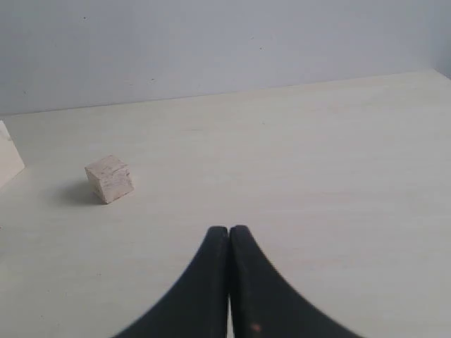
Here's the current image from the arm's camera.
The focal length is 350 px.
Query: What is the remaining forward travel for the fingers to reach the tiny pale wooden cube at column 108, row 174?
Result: 11 inches.
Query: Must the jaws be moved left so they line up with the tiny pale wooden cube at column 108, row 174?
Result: Yes.
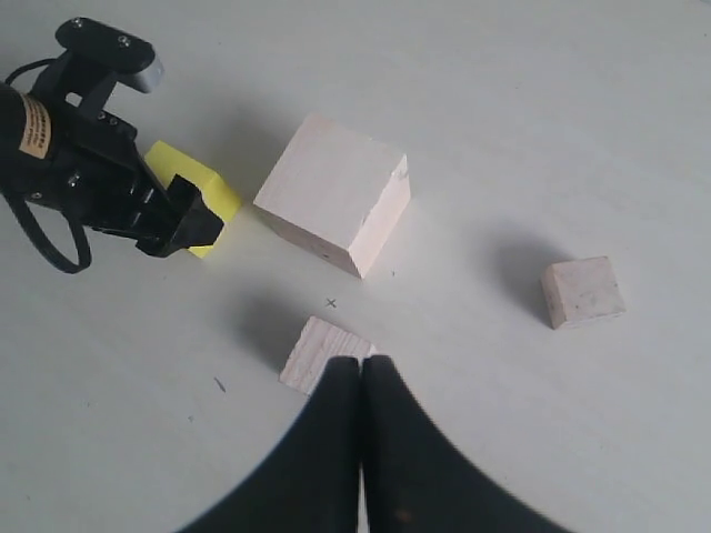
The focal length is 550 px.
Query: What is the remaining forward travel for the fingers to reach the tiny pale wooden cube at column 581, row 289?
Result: 9 inches.
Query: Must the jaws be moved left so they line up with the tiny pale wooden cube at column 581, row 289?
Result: No.
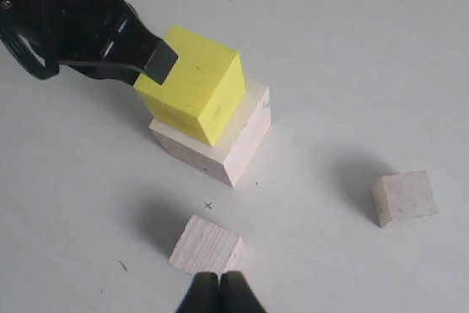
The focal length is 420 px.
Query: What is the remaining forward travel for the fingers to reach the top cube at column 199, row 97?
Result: 8 inches.
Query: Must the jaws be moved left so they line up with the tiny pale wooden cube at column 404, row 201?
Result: No.
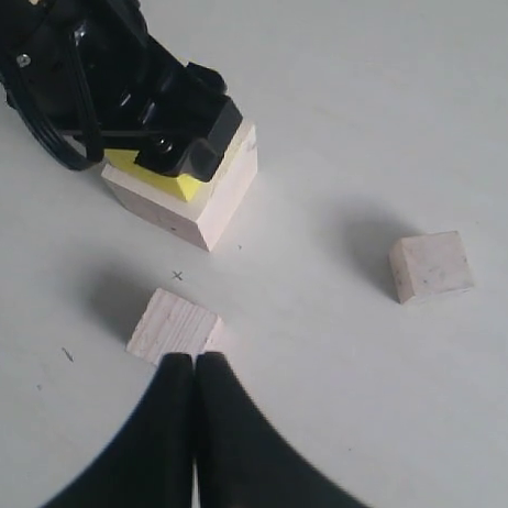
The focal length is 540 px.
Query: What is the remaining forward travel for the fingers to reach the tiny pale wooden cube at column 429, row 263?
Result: 9 inches.
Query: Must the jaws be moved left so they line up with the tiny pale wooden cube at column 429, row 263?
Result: No.
